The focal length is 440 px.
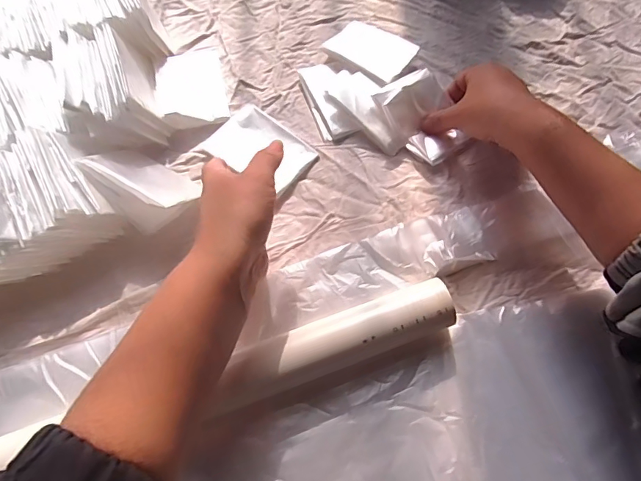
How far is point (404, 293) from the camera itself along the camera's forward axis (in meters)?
0.337

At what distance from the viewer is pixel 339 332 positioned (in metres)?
0.322

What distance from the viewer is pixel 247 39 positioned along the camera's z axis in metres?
0.482

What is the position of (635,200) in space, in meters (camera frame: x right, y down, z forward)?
(0.209, -0.027, 0.277)

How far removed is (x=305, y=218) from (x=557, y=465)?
10.95 inches

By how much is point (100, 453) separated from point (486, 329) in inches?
10.78

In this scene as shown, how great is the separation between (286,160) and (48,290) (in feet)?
0.749

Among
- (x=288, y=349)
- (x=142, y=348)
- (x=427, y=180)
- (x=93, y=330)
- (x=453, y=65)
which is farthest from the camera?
(x=453, y=65)

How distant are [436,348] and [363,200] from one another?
0.147 meters

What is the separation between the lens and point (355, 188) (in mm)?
413

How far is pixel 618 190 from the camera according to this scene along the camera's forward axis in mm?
284

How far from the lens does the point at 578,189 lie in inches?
12.04

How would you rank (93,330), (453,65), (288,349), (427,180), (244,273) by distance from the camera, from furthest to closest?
(453,65) → (427,180) → (93,330) → (288,349) → (244,273)

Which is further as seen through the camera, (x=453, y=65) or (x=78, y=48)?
(x=453, y=65)

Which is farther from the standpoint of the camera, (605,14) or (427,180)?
(605,14)

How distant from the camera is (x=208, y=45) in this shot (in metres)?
0.480

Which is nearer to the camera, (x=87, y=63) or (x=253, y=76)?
(x=87, y=63)

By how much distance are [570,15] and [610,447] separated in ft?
1.468

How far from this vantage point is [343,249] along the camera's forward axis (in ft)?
1.239

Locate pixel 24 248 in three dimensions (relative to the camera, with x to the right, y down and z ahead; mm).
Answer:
(-222, 6, 357)

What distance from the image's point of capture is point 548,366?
34.1 centimetres

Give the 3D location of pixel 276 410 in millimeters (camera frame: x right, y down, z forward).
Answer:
(-32, 126, 335)

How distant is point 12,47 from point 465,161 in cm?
42.2
